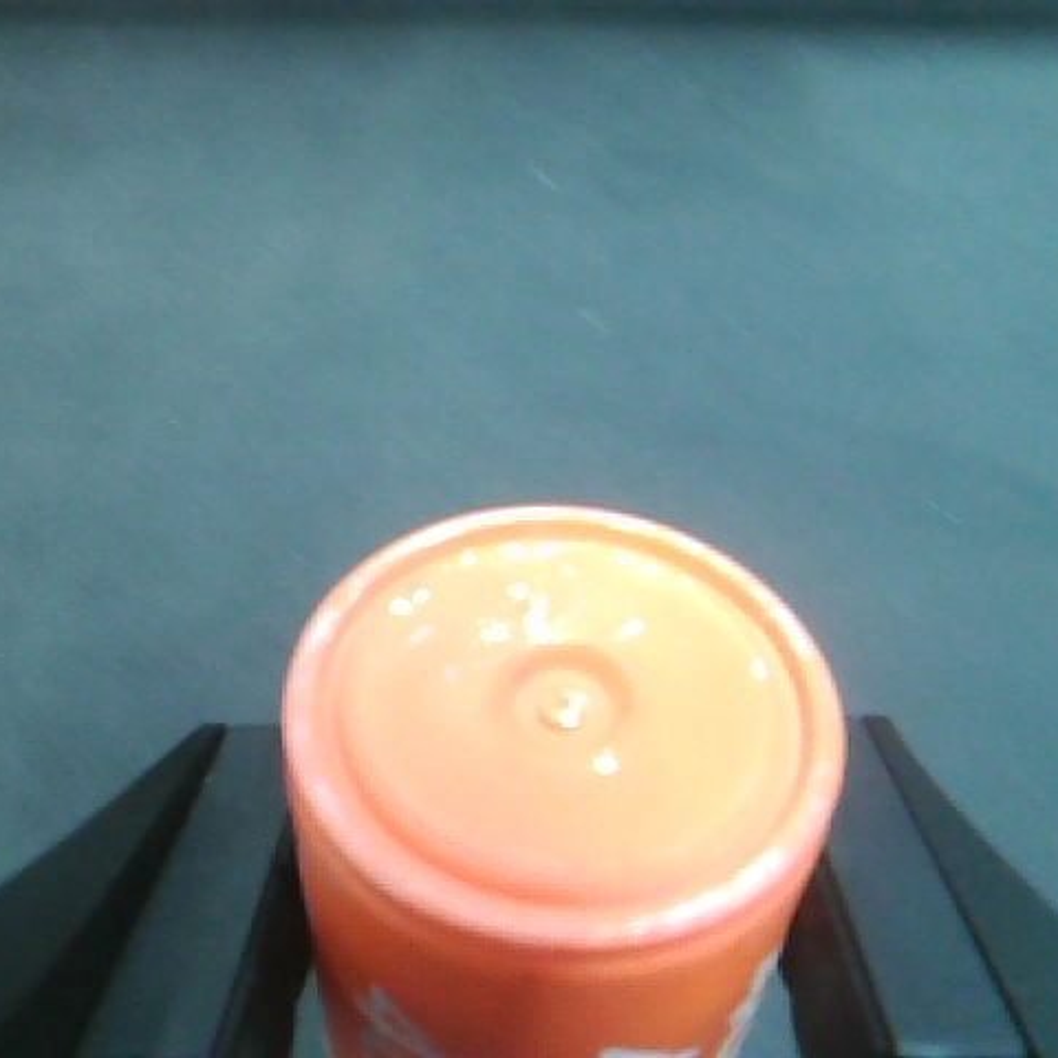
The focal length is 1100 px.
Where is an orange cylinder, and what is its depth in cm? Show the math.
Pixel: (563, 728)
Edge pixels: (289, 782), (840, 782)
Apparent size = 840 - 289 = 551 px
Actual size ≈ 4.3 cm
Depth = focal length × actual size / apparent size = 1100 × 4.3 / 551 = 8.6 cm
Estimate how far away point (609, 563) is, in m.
0.104
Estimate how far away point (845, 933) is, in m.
0.084
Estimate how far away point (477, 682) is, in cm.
9.3
